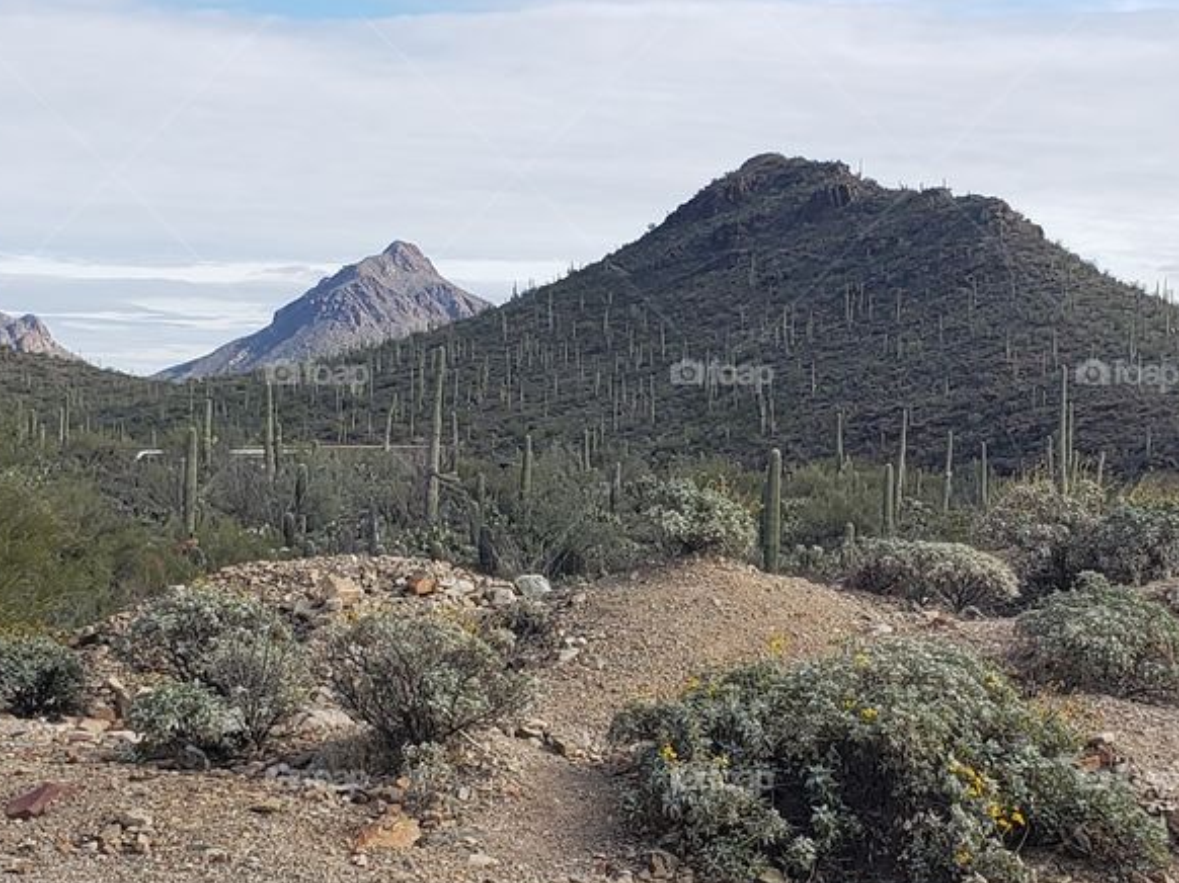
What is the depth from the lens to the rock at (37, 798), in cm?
995.3
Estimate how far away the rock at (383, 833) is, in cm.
953.1
